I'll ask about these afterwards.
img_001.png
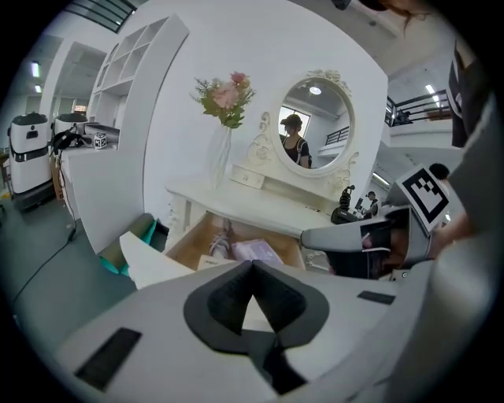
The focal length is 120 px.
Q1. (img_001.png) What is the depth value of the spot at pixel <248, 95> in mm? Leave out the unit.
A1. 297

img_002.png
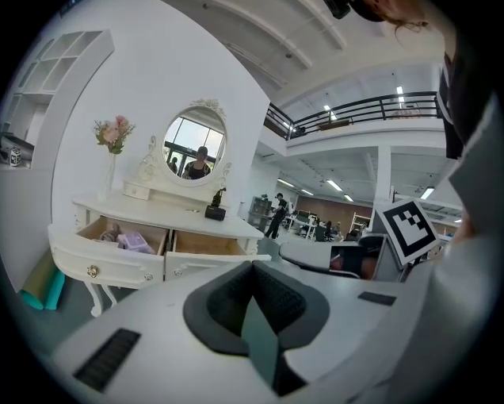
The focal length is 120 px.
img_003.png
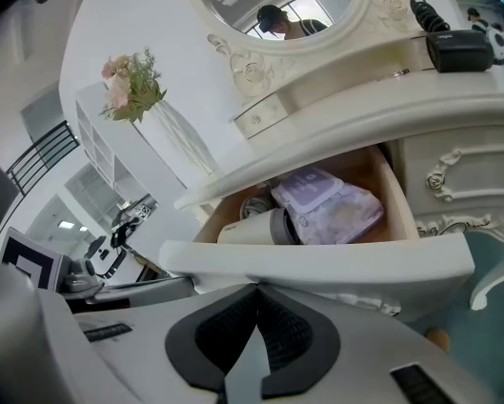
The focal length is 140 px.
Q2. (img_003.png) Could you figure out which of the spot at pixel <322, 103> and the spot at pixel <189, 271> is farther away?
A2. spot at pixel <322, 103>

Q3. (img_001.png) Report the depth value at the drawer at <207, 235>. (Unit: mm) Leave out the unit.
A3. 339

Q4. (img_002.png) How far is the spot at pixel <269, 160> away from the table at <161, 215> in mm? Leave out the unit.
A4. 4080

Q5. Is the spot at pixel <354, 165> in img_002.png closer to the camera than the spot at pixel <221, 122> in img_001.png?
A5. no

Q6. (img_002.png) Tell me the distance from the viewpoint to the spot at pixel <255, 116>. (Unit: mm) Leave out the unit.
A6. 979

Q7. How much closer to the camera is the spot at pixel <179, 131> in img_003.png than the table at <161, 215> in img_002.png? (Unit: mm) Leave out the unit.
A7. 187

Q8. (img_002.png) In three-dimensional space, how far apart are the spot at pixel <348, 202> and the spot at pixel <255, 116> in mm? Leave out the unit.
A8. 6673

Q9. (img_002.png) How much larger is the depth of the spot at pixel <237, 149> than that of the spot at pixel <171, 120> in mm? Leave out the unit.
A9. 308

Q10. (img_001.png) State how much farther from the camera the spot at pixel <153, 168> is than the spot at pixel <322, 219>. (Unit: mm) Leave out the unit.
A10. 321

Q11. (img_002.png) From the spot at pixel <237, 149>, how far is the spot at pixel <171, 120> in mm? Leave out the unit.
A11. 544

